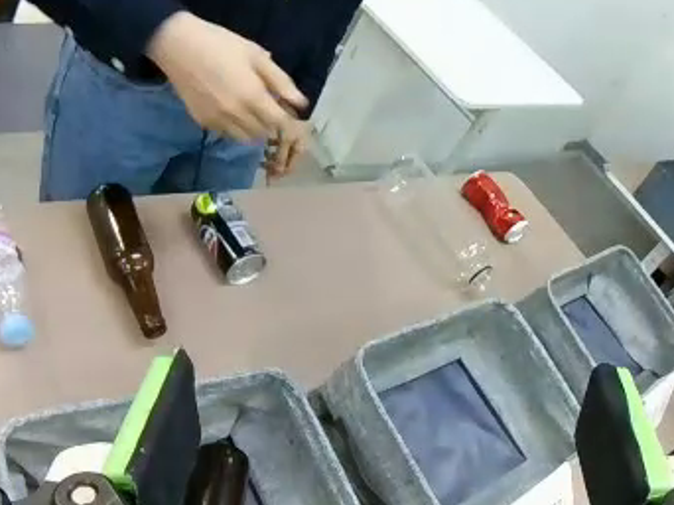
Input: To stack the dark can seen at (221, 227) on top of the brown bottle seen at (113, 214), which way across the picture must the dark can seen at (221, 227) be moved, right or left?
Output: Left
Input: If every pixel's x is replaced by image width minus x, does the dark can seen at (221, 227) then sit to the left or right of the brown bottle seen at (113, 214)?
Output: Left
